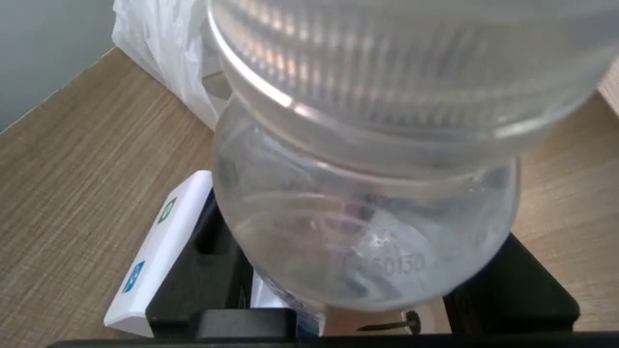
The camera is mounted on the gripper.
1. I'd like to know which is nearer the camera: the spot at x=165, y=195 or the spot at x=38, y=265.
The spot at x=38, y=265.
2. Which one is less deep in the scene, the spot at x=139, y=114 or the spot at x=614, y=178?
The spot at x=139, y=114.
3. What is the Euclidean distance between the spot at x=86, y=19 and the spot at x=139, y=114, in centimeters?
102.3 cm.
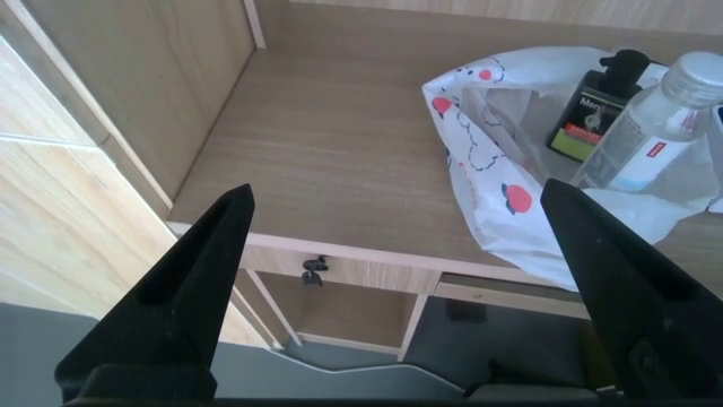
4. I'd like to know which is nearer the camera: the spot at x=586, y=360 or the spot at x=591, y=273.
The spot at x=591, y=273.
5. Which one is less deep in the scene, the spot at x=586, y=239 or the spot at x=145, y=232?
The spot at x=586, y=239.
6. What is the Euclidean distance between the spot at x=591, y=273 and the spot at x=145, y=232, in centimeters?
49.4 cm.
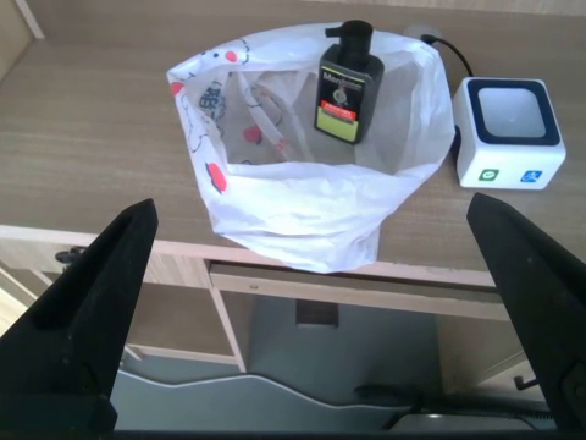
7. I'd like to know which is nearer the camera: the spot at x=258, y=368 or the spot at x=123, y=99.
The spot at x=123, y=99.
8. Which one is less deep in the scene, the spot at x=585, y=247 or the spot at x=125, y=78?
The spot at x=585, y=247.
9. What is the Euclidean distance between the spot at x=426, y=160 and the spot at x=258, y=368, in centimeters?
79.1 cm.
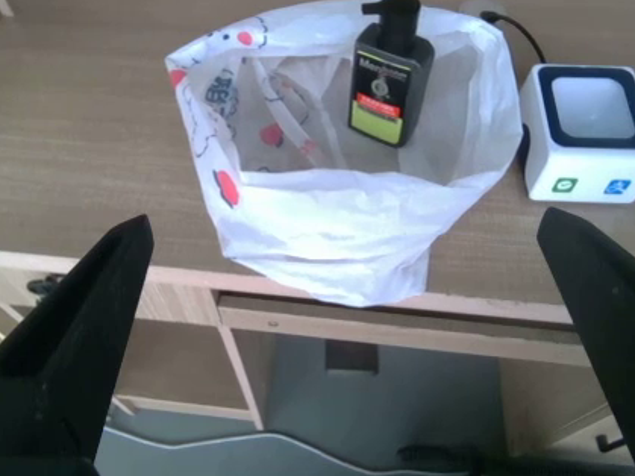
10. I'd like to know which is nearer the camera: the spot at x=178, y=407 or the spot at x=209, y=129.
The spot at x=209, y=129.
11. Which one is less deep in the scene, the spot at x=232, y=164 or the spot at x=537, y=332?
The spot at x=232, y=164.
12. What is the Euclidean distance between the spot at x=178, y=407 and the spot at x=209, y=129, in centimeters?
74.1 cm.
